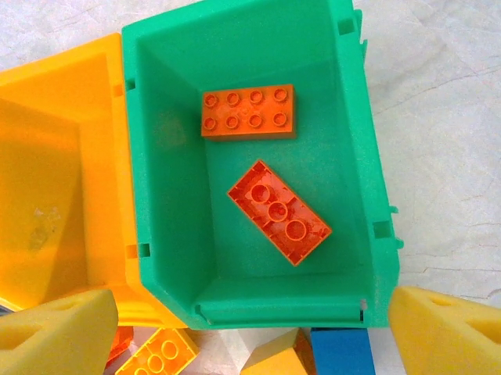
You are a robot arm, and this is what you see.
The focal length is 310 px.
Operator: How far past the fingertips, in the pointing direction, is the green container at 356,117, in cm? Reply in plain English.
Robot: Looking down the gripper's axis, the fingertips are behind the green container at 356,117 by 6 cm.
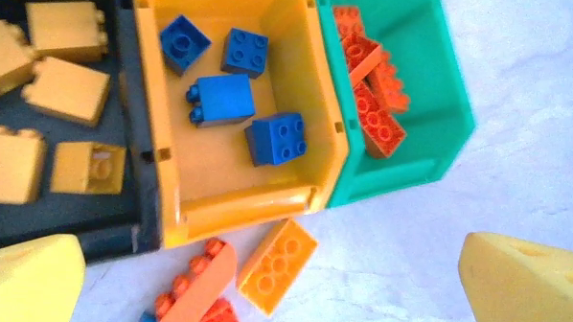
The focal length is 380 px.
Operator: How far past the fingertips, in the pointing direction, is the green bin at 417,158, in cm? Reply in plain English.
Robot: Looking down the gripper's axis, the fingertips are behind the green bin at 417,158 by 22 cm.
